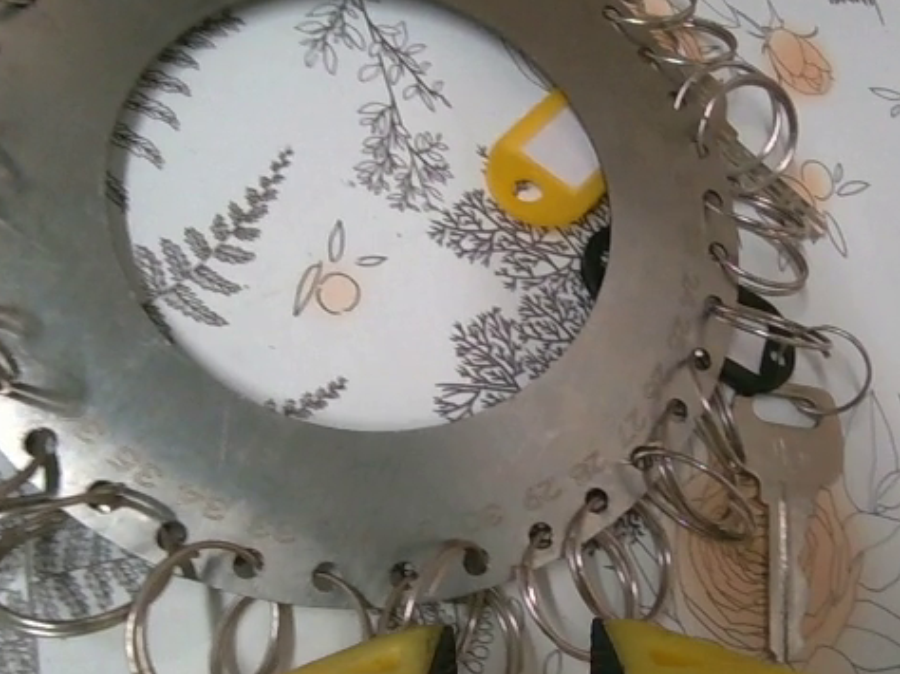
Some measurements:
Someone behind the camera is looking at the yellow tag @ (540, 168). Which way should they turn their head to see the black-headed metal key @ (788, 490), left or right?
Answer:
right
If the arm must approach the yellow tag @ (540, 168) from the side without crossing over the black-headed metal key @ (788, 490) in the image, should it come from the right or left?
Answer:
left
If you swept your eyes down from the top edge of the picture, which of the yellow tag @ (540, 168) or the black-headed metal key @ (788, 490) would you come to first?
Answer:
the yellow tag
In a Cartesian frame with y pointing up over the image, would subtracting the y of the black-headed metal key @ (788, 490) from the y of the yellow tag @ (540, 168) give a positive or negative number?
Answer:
positive
